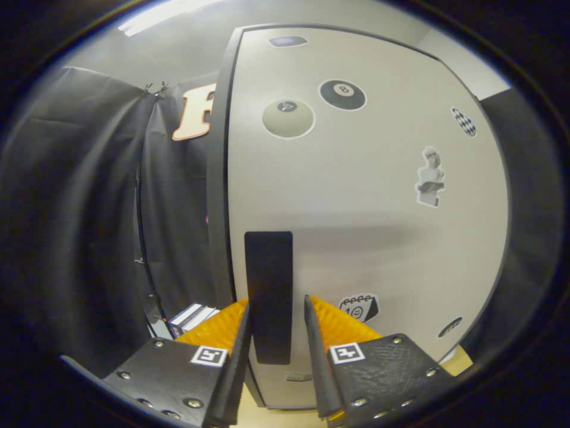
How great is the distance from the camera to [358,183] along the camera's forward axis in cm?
13.3

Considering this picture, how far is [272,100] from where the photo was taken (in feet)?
0.443

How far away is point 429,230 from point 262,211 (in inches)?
5.47

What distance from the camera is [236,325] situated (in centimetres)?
9.2

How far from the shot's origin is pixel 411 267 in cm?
13.3

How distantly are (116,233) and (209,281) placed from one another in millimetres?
358

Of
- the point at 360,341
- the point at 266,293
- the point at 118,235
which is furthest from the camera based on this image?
the point at 118,235

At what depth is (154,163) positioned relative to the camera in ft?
1.661

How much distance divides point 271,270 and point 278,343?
7.3 centimetres

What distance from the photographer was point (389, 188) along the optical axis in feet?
0.430

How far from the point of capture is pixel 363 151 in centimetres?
13.0

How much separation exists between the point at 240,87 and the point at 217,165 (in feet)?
0.298

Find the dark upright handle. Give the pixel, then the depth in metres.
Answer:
(268, 279), 0.118 metres

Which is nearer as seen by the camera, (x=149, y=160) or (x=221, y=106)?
(x=221, y=106)

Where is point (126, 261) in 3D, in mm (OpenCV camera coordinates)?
(-530, 176, 469)

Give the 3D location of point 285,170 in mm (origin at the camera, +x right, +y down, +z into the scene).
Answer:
(1, -36, 136)

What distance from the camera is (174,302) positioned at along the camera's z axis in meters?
0.518

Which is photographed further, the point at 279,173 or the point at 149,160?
the point at 149,160
